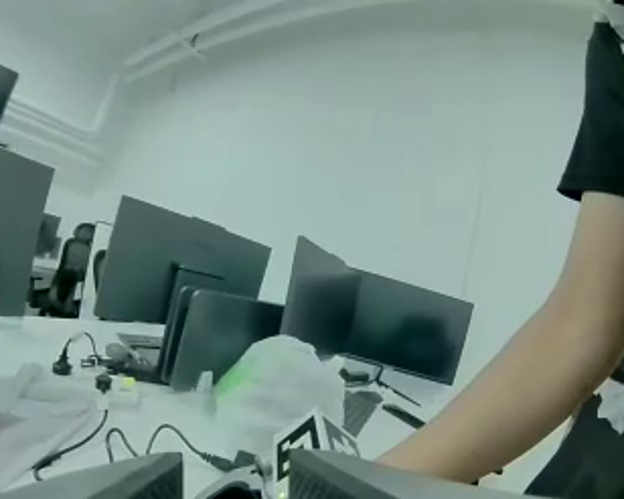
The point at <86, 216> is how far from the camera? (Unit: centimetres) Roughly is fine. About 281 centimetres.
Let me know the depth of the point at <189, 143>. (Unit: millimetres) About 2434 millimetres.
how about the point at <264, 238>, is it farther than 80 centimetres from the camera Yes.
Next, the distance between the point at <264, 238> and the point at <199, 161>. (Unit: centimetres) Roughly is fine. About 97 centimetres.
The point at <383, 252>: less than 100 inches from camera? Yes.
